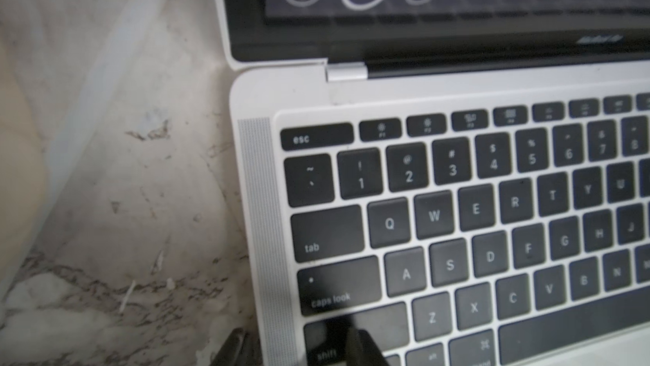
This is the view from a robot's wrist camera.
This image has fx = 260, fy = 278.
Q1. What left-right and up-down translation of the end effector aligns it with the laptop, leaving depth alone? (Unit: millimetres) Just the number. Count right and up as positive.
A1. [+59, +73]

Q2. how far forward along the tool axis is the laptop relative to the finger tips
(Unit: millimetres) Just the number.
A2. 44

